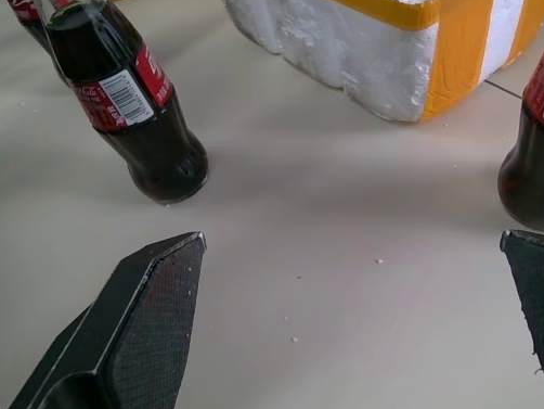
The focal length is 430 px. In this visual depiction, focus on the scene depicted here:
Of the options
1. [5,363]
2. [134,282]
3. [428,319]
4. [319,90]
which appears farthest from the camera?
[319,90]

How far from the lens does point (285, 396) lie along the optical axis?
0.708 ft

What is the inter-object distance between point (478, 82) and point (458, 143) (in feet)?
0.168

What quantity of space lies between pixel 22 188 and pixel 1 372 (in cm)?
16.1

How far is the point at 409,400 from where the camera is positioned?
202 mm

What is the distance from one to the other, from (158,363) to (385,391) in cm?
16.8

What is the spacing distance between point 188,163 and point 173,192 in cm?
2.4

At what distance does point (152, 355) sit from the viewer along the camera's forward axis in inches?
2.79

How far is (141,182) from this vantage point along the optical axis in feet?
0.996

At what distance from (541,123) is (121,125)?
0.726 ft

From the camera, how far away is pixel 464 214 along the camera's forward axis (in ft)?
0.838

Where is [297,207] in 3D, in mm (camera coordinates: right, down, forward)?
(17, 2, 287)

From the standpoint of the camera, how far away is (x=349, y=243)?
0.262 meters

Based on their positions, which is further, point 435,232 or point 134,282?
point 435,232

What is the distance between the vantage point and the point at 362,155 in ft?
0.990

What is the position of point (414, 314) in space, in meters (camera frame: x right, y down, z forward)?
(0.078, 0.060, 0.227)

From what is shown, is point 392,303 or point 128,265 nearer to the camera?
point 128,265

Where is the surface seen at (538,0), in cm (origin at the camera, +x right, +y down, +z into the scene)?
(17.8, -13.7, 28.0)

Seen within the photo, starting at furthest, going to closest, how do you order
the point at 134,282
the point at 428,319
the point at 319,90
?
the point at 319,90
the point at 428,319
the point at 134,282

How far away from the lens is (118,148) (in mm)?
275

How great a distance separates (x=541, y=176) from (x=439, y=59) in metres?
0.091

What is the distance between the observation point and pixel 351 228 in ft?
0.880
